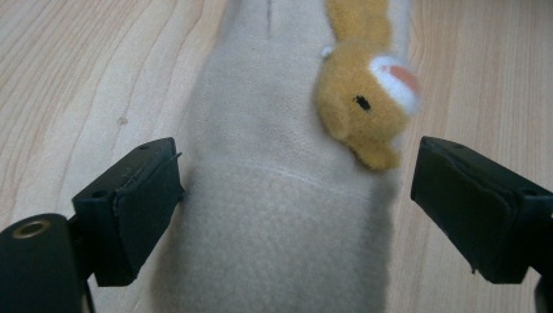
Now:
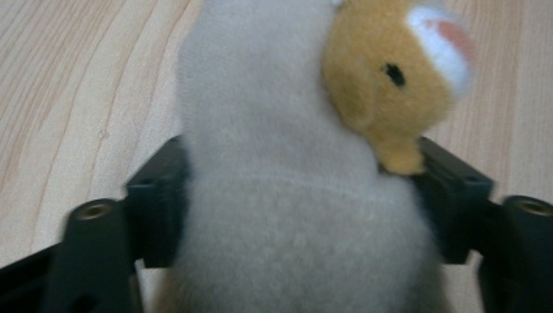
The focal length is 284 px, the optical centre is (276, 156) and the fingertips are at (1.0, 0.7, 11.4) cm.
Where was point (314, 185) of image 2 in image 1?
[295, 177]
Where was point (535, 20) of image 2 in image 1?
[463, 63]
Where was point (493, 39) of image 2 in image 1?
[434, 74]
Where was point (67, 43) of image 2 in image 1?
[90, 40]
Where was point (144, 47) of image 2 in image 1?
[160, 50]
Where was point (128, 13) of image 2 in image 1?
[147, 19]
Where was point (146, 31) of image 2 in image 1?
[163, 37]
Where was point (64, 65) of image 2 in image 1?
[87, 59]
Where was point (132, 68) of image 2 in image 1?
[150, 66]
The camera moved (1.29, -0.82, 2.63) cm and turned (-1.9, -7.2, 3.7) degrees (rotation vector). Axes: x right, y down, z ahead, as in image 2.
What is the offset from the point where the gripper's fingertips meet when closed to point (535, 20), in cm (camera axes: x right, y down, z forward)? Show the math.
In image 1: (463, 63)
Lens distortion: small
Without the rotation = (463, 63) rotated by (1.9, 7.2, -3.7) degrees = (514, 28)
Parallax in x = 514 - 535 = -21 px
Pixels from centre = 514 - 276 = 238 px
Depth = (focal length * move right - pixels from centre * move ahead) / parallax = (284 * 1.29 - 238 * 2.63) / (-21) = (366.36 - 625.94) / (-21) = -259.58 / (-21) = 12.4 cm
Right of the camera = (x - centre x) * depth / focal length = (535 - 276) * 12.4 / 284 = 11.3 cm
Down from the camera = (y - centre y) * depth / focal length = (20 - 156) * 12.4 / 284 = -5.9 cm
From the fingertips = (right, down, depth) - fingertips = (11.3, -5.9, 12.4) - (1.0, 0.7, 11.4) = (10.3, -6.6, 1.0) cm
Would closing now pinch that exact spot? no
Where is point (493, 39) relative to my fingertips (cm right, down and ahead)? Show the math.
In image 1: (434, 74)
Lens distortion: small, but the parallax is too slight for a reliable depth
Estimated depth: about 12.2 cm
Right of the camera = (x - centre x) * depth / focal length = (493 - 276) * 12.2 / 284 = 9.3 cm
Down from the camera = (y - centre y) * depth / focal length = (39 - 156) * 12.2 / 284 = -5.0 cm
From the fingertips = (right, down, depth) - fingertips = (9.3, -5.0, 12.2) - (1.0, 0.7, 11.4) = (8.3, -5.7, 0.8) cm
Would closing now pinch that exact spot? no
